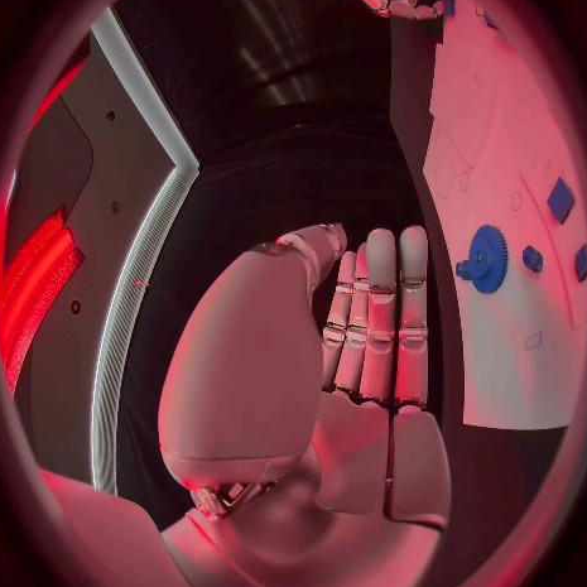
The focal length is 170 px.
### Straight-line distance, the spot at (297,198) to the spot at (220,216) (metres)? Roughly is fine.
It comes to 0.53 m.

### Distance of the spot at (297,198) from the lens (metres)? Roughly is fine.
The spot at (297,198) sits about 0.84 m away.

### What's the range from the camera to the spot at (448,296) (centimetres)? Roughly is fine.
It's roughly 22 cm from the lens.

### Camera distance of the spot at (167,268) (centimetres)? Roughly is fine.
It's roughly 104 cm from the lens.

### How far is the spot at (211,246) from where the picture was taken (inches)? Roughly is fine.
Close to 37 in.

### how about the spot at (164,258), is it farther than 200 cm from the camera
No.

